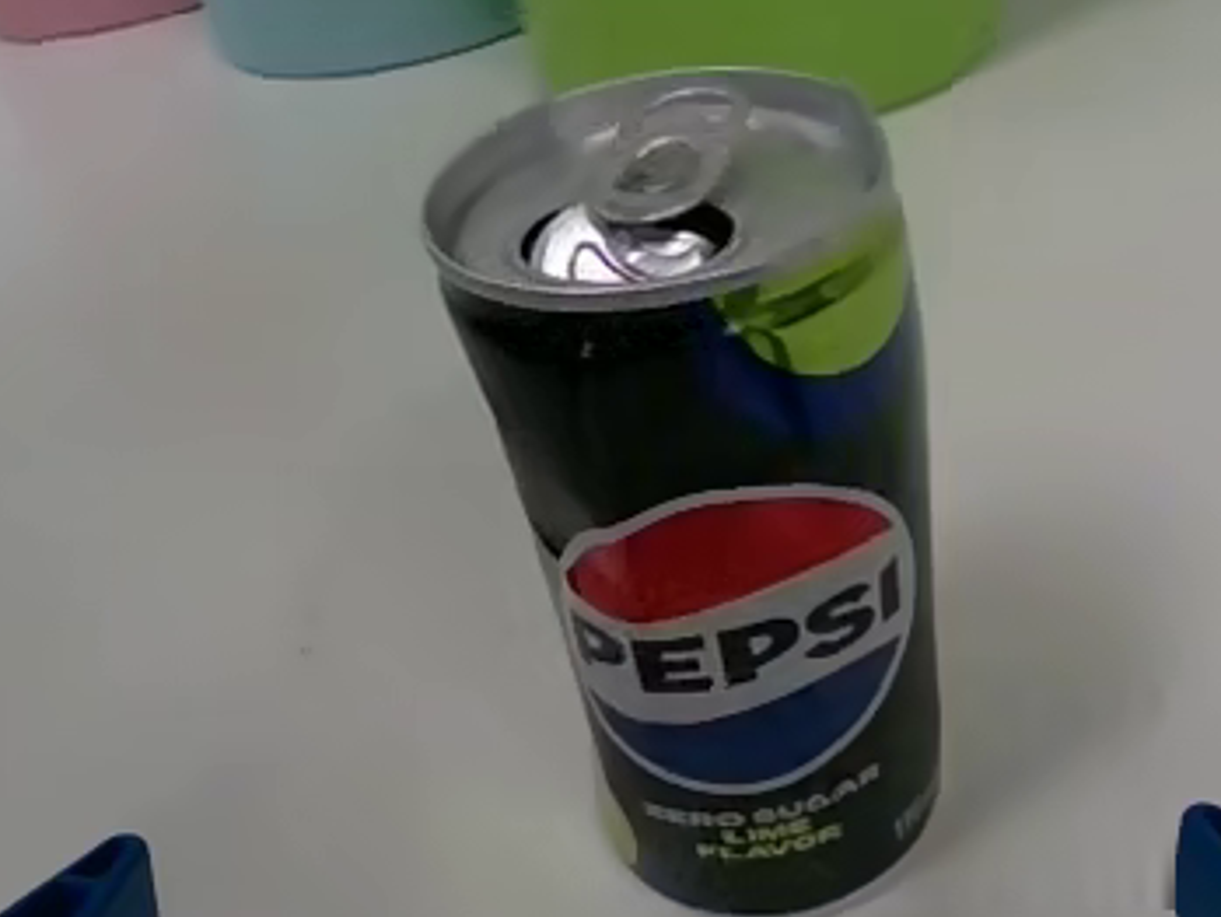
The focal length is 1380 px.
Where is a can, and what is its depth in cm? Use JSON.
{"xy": [704, 365], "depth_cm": 13.3}
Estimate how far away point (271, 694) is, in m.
0.240
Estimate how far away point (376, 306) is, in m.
0.345
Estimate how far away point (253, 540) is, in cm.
27.6
